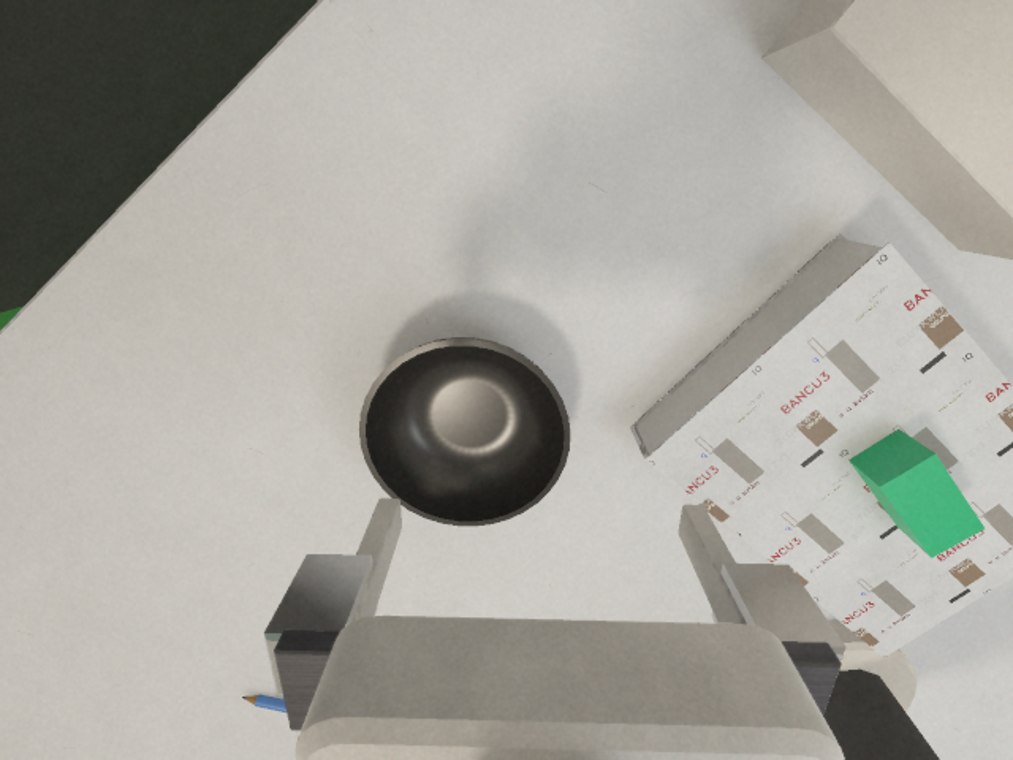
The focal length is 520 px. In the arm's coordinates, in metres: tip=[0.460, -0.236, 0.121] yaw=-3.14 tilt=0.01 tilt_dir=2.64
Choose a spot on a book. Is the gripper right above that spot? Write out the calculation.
Book: pixel (823, 409)
Going straight down, the gripper lands at: (530, 392)
Gap right in the image ≈ 0.130 m
Gap up in the image ≈ 0.005 m, after correcting for the viewing angle (in raw pixels, the point is below the landing spot)
Image right, in the arm's axes = (cos(yaw), sin(yaw)) = (cos(-3.14), sin(-3.14)) = (-1.000, -0.002)
Image up, in the arm's axes = (-sin(yaw), cos(yaw)) = (0.002, -1.000)
Move = gap right * image right + gap up * image up = 0.130 * (-1.000, -0.002) + 0.005 * (0.002, -1.000) = (-0.130, -0.005) m
Target = tip + move = (0.460, -0.236) + (-0.130, -0.005) = (0.330, -0.241) m
Distance to move = sqrt((-0.130)^2 + (-0.005)^2) = 0.130 m
Lined up (within 0.02 m)? 0.130 >= 0.02, so no
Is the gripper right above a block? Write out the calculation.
Block: pixel (917, 493)
Going straight down, the gripper lands at: (530, 392)
Gap right in the image ≈ 0.164 m
Gap up in the image ≈ -0.023 m
Image right, in the arm's axes = (cos(yaw), sin(yaw)) = (cos(-3.14), sin(-3.14)) = (-1.000, -0.002)
Image up, in the arm's axes = (-sin(yaw), cos(yaw)) = (0.002, -1.000)
Move = gap right * image right + gap up * image up = 0.164 * (-1.000, -0.002) + (-0.023) * (0.002, -1.000) = (-0.164, 0.023) m
Target = tip + move = (0.460, -0.236) + (-0.164, 0.023) = (0.296, -0.213) m
Distance to move = sqrt((-0.164)^2 + 0.023^2) = 0.166 m
Lined up (within 0.02 m)? 0.166 >= 0.02, so no
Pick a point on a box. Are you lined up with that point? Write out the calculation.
Box: pixel (917, 102)
Going straight down, the gripper lands at: (530, 392)
Gap right in the image ≈ 0.123 m
Gap up in the image ≈ 0.125 m
Image right, in the arm's axes = (cos(yaw), sin(yaw)) = (cos(-3.14), sin(-3.14)) = (-1.000, -0.002)
Image up, in the arm's axes = (-sin(yaw), cos(yaw)) = (0.002, -1.000)
Move = gap right * image right + gap up * image up = 0.123 * (-1.000, -0.002) + 0.125 * (0.002, -1.000) = (-0.123, -0.125) m
Target = tip + move = (0.460, -0.236) + (-0.123, -0.125) = (0.337, -0.361) m
Distance to move = sqrt((-0.123)^2 + (-0.125)^2) = 0.175 m
Lined up (within 0.02 m)? 0.175 >= 0.02, so no
